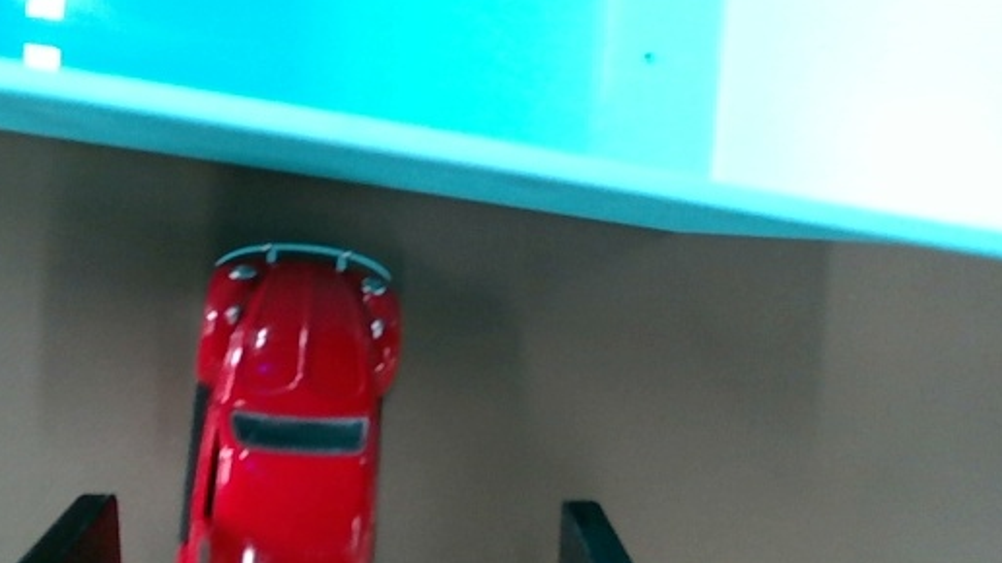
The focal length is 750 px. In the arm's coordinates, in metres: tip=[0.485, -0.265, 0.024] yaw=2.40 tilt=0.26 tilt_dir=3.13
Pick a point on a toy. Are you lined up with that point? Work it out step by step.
Toy: at (284, 480)
Where the gripper would land: (345, 515)
Error right in the picture ≈ -0.014 m
Error up in the picture ≈ 0.009 m
Picture right, in the arm's axes = (cos(yaw), sin(yaw)) = (cos(2.40), sin(2.40)) = (-0.737, 0.675)
Picture up, in the arm's axes = (-sin(yaw), cos(yaw)) = (-0.675, -0.737)
Move = error right × picture right + error up × picture up = -0.014 × (-0.737, 0.675) + 0.009 × (-0.675, -0.737) = (0.004, -0.016) m
New position = tip + move = (0.485, -0.265) + (0.004, -0.016) = (0.489, -0.281) m
Length of the move = √(0.004² + (-0.016)²) = 0.016 m
Lined up (within 0.02 m)? 0.016 < 0.02, so yes
